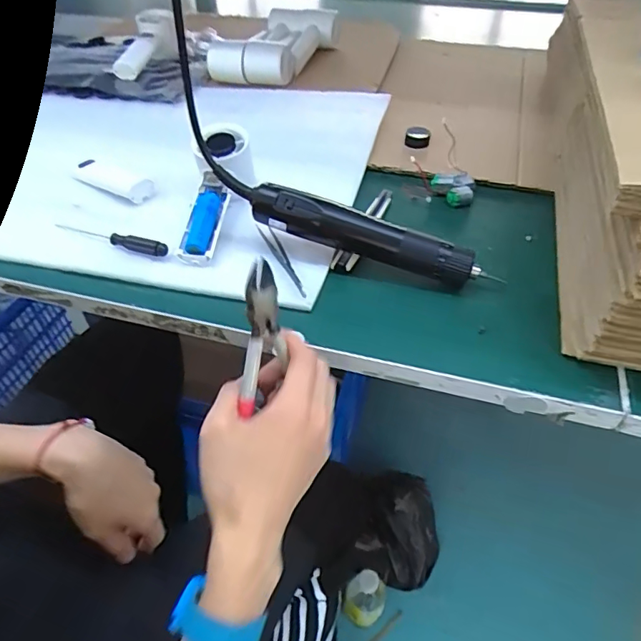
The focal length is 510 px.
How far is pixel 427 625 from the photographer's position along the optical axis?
3.228ft

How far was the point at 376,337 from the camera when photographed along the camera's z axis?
0.416 meters

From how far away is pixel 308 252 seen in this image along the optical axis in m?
0.472

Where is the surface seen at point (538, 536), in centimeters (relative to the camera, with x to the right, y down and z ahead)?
(42.8, 42.5, 99.6)

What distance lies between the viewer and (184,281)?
17.73 inches

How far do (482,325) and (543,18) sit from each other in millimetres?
984

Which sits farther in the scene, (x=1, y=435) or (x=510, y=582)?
(x=510, y=582)

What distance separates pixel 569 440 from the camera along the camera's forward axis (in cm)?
97.4

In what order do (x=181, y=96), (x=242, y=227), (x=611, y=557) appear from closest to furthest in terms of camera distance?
1. (x=242, y=227)
2. (x=181, y=96)
3. (x=611, y=557)

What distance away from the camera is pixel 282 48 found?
0.731m

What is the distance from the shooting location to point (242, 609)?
0.286 meters

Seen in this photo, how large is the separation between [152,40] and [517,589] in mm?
1165

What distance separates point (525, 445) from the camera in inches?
40.02

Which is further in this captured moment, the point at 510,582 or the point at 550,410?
the point at 510,582

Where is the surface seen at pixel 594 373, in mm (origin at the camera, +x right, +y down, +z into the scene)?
(206, 40, 380)

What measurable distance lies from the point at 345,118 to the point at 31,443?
0.505 metres

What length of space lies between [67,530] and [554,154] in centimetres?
64.7

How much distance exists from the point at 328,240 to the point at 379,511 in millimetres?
638

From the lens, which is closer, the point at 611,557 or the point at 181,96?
the point at 181,96

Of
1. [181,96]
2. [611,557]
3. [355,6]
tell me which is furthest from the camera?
[355,6]

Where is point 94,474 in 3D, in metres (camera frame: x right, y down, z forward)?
(-0.173, 0.118, 0.388)

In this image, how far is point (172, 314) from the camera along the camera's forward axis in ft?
1.412

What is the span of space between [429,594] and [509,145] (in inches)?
33.46
